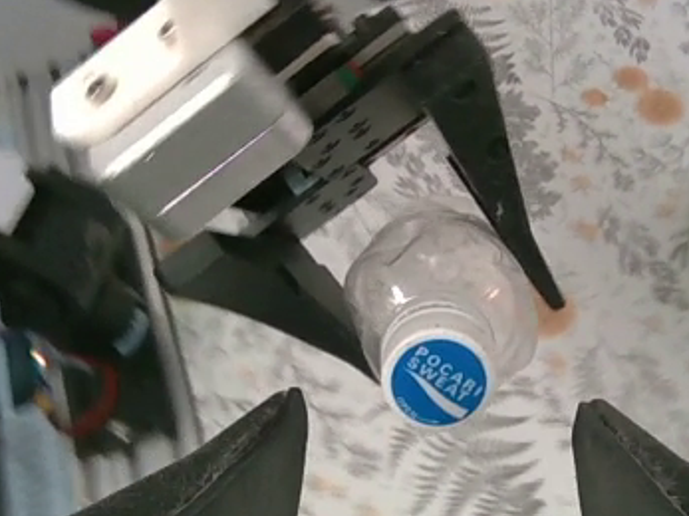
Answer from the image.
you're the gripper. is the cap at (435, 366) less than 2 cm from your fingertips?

No.

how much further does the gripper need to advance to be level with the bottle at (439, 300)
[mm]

60 mm.

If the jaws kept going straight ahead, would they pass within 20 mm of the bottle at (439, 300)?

No.

